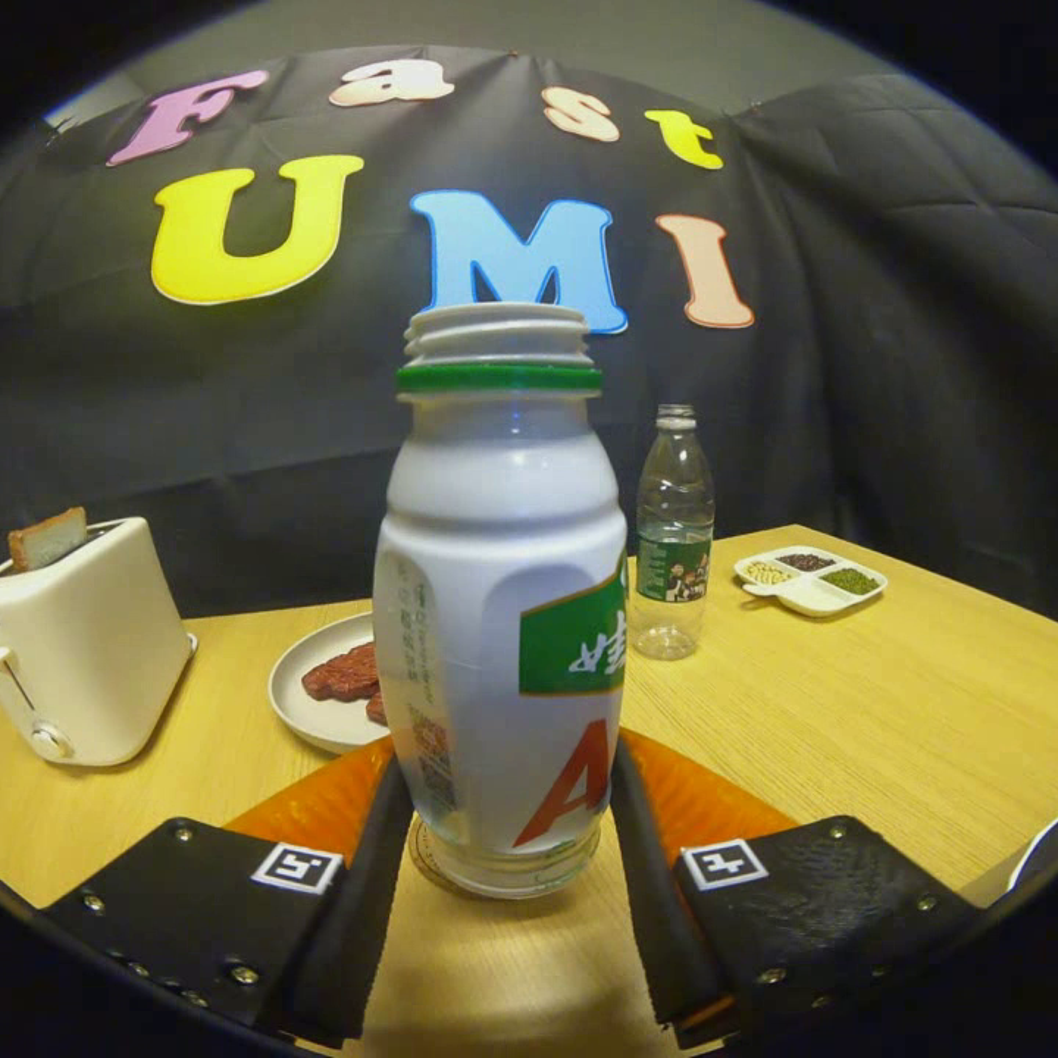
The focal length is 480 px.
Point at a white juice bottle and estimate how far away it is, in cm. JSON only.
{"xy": [501, 585], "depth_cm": 8.2}
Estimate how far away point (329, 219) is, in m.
0.464
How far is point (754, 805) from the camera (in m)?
0.088
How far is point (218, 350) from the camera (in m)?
0.458
